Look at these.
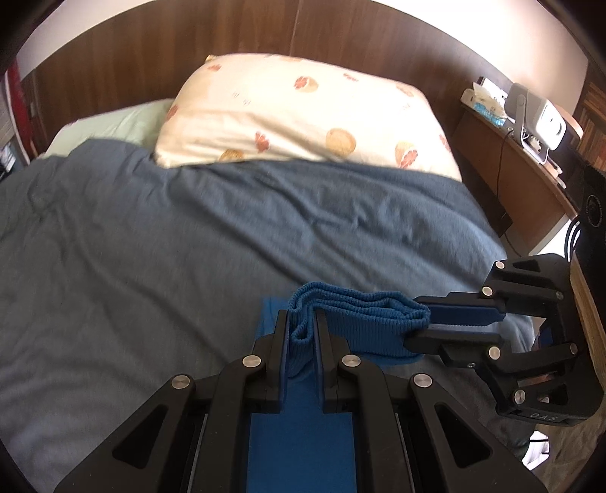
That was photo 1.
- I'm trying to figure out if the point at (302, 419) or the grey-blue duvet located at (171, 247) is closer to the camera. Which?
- The point at (302, 419).
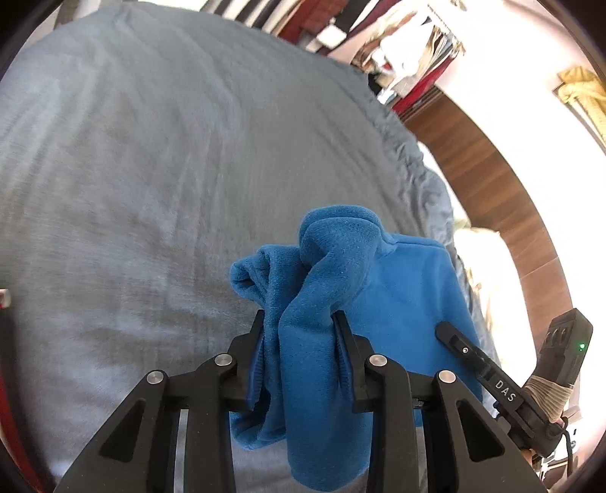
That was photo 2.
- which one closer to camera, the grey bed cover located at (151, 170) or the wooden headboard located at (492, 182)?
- The grey bed cover.
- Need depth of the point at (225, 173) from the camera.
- 26.6 centimetres.
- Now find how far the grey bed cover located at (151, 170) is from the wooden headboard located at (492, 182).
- 140.2 centimetres.
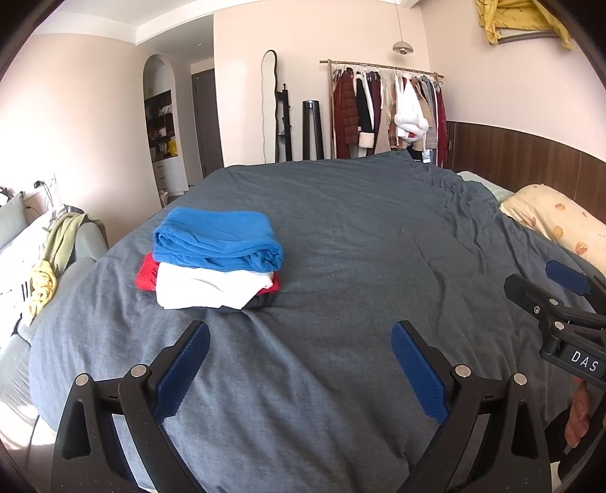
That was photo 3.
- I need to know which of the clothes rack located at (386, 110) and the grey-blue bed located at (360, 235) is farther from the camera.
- The clothes rack.
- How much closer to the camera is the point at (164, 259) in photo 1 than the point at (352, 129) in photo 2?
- 34.0 centimetres.
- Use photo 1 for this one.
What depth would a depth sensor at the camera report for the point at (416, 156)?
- 38.9 centimetres.
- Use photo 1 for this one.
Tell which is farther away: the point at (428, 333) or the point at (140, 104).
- The point at (140, 104).
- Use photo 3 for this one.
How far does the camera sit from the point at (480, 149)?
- 120.2 centimetres.
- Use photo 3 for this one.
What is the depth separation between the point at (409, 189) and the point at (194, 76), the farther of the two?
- 185.6 centimetres.
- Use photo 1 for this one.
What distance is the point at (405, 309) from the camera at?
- 11.8 centimetres.
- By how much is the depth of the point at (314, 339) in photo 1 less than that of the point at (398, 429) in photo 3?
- 11.4 centimetres.
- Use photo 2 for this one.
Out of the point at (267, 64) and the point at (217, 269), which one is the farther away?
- The point at (267, 64).
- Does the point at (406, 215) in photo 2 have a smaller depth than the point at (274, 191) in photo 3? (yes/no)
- Yes.
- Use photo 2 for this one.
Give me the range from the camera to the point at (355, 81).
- 99.9 centimetres.
